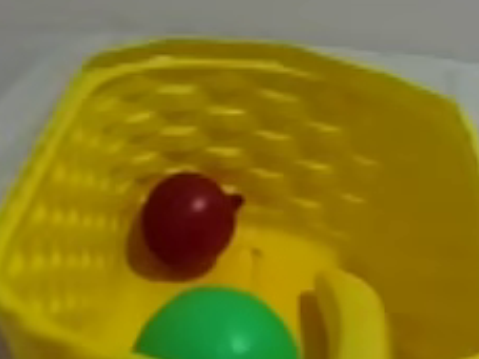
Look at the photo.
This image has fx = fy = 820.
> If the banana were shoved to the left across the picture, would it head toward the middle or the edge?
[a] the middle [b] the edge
[a]
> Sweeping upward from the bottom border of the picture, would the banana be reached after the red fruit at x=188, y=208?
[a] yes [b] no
[b]
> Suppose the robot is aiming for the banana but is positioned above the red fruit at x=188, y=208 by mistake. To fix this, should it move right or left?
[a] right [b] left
[a]
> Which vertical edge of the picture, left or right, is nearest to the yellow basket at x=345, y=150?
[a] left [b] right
[b]
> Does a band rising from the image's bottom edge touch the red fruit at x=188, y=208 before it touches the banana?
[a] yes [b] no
[b]
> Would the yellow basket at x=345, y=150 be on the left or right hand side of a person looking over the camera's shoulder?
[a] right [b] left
[a]
